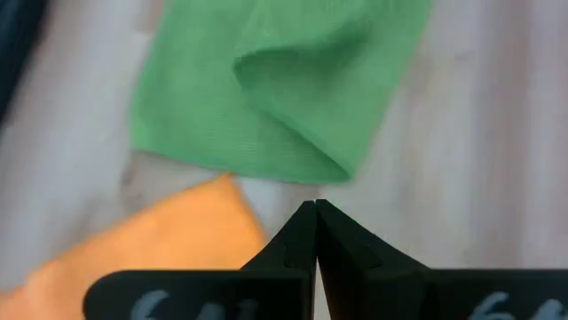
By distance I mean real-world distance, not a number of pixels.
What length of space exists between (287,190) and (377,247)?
120 mm

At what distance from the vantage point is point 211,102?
19.9cm

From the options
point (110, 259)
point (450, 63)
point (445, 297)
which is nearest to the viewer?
point (445, 297)

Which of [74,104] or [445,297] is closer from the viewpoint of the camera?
[445,297]

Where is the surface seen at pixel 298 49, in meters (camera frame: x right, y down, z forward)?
(0.009, -0.080, 0.203)

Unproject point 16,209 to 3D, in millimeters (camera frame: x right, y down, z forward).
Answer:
(-181, 31, 191)

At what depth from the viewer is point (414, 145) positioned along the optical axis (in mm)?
187

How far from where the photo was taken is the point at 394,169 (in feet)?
0.605

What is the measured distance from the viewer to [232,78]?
0.662ft

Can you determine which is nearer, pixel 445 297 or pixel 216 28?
pixel 445 297

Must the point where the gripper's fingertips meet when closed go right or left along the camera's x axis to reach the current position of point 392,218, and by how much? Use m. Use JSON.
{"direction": "right", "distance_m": 0.056}

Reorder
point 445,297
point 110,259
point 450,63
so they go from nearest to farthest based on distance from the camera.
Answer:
point 445,297
point 110,259
point 450,63

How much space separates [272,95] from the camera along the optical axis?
0.198 m

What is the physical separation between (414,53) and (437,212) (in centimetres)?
10.9

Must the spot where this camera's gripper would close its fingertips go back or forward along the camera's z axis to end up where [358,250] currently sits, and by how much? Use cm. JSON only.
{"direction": "back", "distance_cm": 4.3}

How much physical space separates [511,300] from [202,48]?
8.59 inches

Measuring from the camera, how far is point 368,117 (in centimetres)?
19.2

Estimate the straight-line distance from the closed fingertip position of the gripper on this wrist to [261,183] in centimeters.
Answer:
8.2

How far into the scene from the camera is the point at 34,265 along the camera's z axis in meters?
0.183

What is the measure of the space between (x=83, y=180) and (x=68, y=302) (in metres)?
0.076

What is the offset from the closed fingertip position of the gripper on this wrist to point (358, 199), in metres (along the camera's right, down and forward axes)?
(0.036, 0.004, 0.072)

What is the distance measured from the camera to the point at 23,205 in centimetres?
19.1

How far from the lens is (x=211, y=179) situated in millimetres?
189

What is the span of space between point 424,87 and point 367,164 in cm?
6.7

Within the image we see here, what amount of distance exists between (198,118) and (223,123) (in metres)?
0.018

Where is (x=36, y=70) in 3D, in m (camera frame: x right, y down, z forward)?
(-0.185, -0.068, 0.210)

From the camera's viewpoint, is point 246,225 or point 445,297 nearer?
point 445,297
